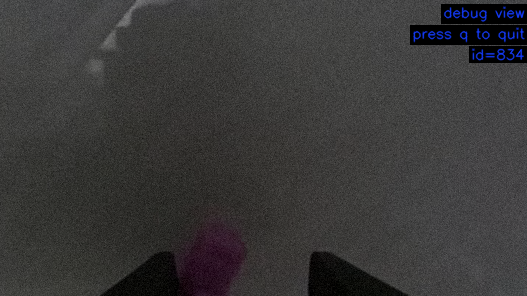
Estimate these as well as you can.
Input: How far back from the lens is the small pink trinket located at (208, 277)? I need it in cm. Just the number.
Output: 10.8
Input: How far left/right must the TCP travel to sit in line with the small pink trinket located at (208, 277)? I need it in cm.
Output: 0.8 to the left
